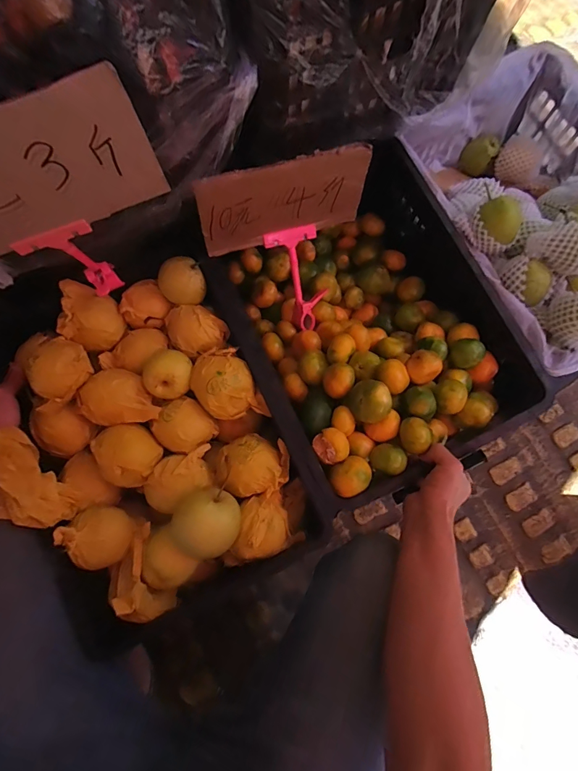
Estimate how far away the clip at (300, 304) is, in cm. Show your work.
Opposite edges: (288, 229), (302, 330)
True size ≈ 16.6 cm
Apparent size = √((302 − 288)² + (330 − 229)²) = 102 px
Focal length ≈ 380 px
Depth = focal length × true size ÷ apparent size = 380 × 16.6 ÷ 102 = 61.8 cm
